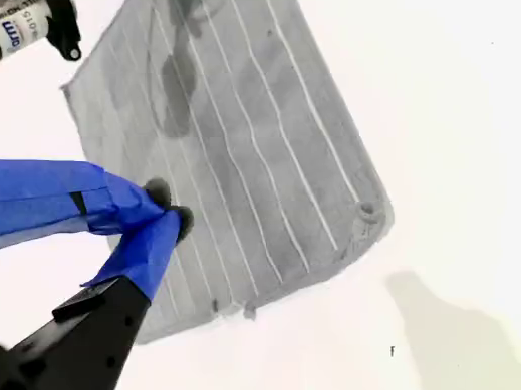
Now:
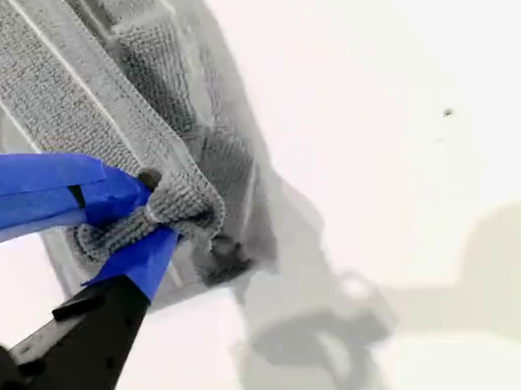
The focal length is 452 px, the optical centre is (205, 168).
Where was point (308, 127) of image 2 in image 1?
out of view
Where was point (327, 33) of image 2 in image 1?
out of view
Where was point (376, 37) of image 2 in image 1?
out of view
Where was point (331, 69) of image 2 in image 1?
out of view
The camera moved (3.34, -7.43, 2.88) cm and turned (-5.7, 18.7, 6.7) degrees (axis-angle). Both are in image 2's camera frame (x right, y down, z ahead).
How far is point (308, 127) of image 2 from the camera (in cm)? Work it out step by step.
In image 1: out of view, so can't triangulate
Depth ≈ 15.3 cm
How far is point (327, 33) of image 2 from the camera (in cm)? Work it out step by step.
In image 1: out of view, so can't triangulate
Depth ≈ 14.8 cm
